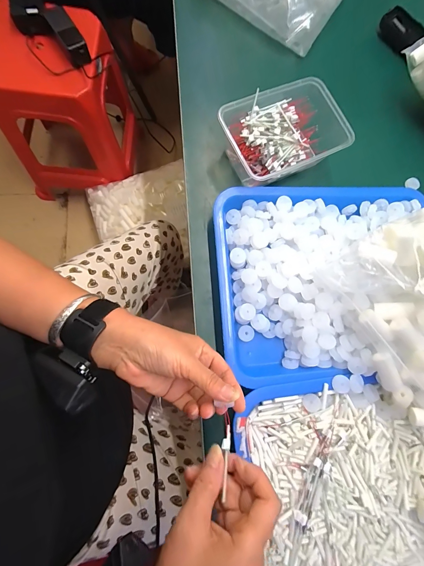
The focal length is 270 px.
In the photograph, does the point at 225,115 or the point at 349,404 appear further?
the point at 225,115

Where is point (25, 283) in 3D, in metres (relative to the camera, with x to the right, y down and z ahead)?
(-0.180, 0.001, 0.266)

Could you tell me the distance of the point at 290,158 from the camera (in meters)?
0.404

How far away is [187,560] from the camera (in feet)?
0.665

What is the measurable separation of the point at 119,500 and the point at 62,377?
0.966 feet

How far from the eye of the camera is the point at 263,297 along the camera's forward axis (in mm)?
356

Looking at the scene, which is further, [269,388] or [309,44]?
[309,44]

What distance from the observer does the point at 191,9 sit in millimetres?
487

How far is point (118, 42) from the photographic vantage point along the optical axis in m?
1.283

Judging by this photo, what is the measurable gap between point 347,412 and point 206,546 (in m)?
0.215

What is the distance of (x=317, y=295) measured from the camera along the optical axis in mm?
346

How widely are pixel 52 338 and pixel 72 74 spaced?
78.0cm

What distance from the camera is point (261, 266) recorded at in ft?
1.160

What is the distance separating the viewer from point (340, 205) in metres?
0.404

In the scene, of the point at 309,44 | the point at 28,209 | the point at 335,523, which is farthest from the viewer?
the point at 28,209

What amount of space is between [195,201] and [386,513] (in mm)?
455

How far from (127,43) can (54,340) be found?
5.206ft

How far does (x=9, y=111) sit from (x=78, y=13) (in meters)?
0.349

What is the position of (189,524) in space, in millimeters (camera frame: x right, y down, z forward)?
(-18, 189, 215)

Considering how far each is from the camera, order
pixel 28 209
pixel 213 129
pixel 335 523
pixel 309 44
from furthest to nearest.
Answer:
1. pixel 28 209
2. pixel 309 44
3. pixel 213 129
4. pixel 335 523

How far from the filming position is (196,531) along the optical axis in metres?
0.210

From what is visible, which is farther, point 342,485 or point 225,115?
point 225,115

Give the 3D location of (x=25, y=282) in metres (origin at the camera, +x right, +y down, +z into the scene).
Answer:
(-0.181, -0.001, 0.267)
